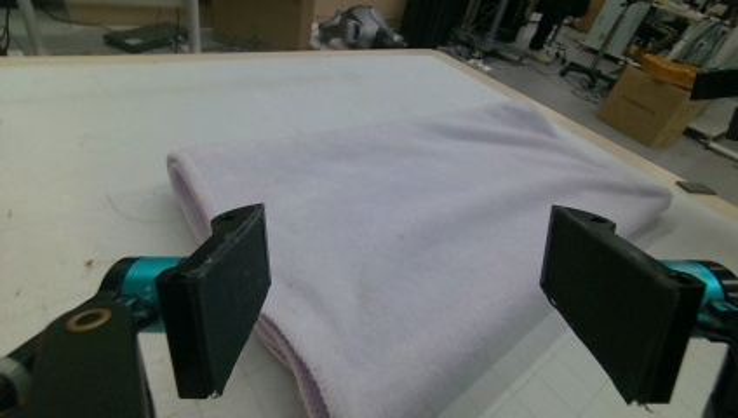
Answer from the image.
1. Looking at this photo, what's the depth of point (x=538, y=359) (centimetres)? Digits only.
19.3
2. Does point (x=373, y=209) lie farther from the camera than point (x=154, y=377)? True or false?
true
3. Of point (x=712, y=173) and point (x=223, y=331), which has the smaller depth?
point (x=223, y=331)
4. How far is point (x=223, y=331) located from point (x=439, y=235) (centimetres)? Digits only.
17.4
